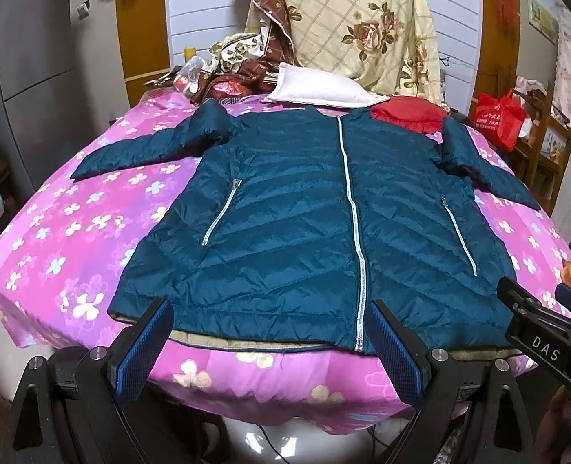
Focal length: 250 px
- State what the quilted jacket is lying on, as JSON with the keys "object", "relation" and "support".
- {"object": "quilted jacket", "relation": "on", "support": "pink flowered cover"}
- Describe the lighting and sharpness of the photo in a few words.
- Bright, even and mostly sharp
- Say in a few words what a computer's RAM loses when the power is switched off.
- Its stored data
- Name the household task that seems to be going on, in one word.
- Folding
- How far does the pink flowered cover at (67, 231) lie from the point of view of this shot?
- 31.5 cm
